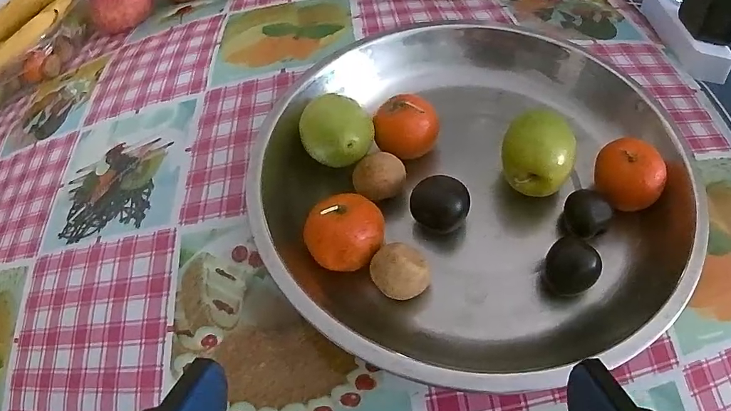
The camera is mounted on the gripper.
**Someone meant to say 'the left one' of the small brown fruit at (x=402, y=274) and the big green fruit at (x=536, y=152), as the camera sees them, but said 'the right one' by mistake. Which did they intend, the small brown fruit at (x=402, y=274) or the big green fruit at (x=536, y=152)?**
The small brown fruit

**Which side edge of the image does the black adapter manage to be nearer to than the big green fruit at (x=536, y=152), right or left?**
Right

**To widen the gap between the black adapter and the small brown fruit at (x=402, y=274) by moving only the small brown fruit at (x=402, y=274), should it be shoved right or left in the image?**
Left

